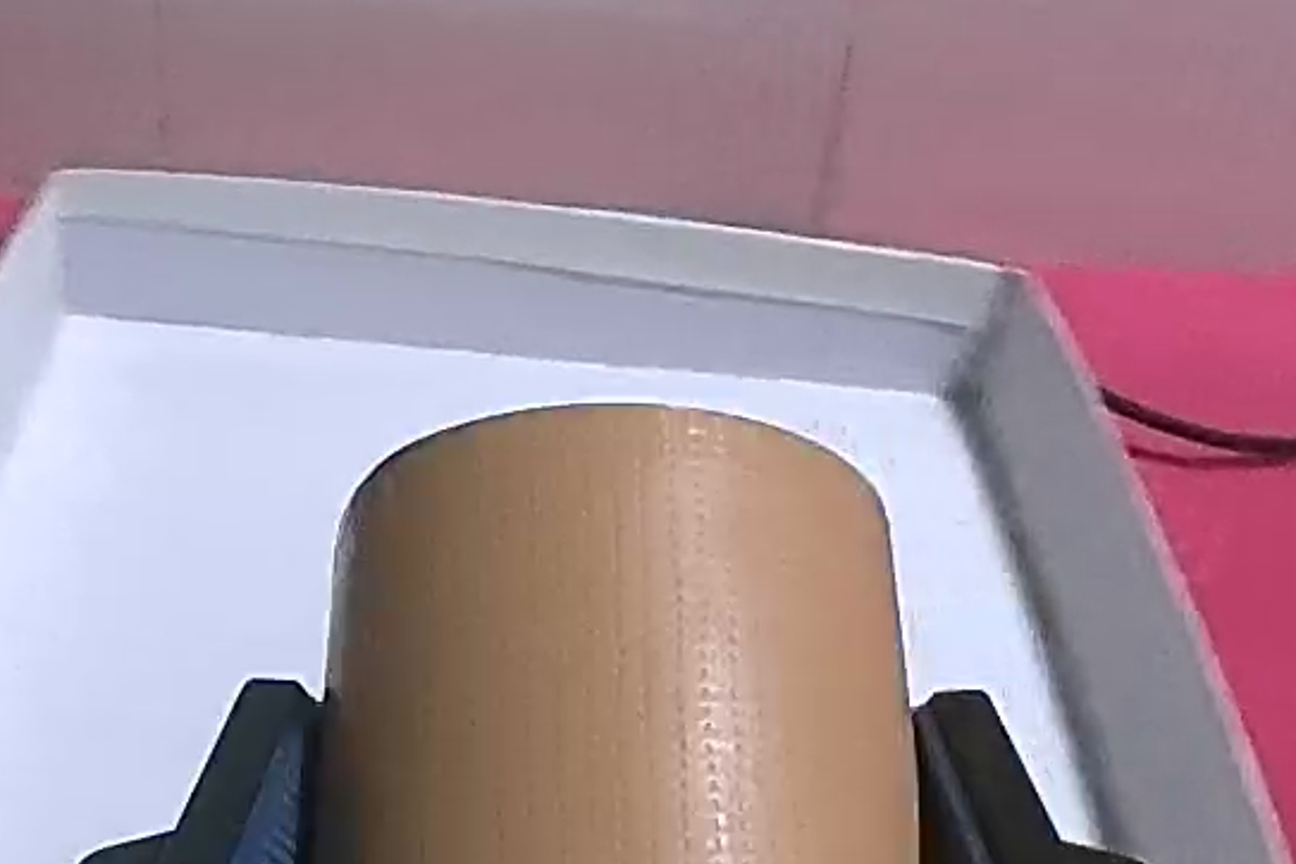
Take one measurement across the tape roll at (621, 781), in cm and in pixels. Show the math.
True span ≈ 4.2 cm
Edge pixels: (323, 767), (912, 767)
Apparent span = 912 − 323 = 589 px
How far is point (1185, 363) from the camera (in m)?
0.421
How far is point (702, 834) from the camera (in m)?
0.089
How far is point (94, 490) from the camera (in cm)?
31.7
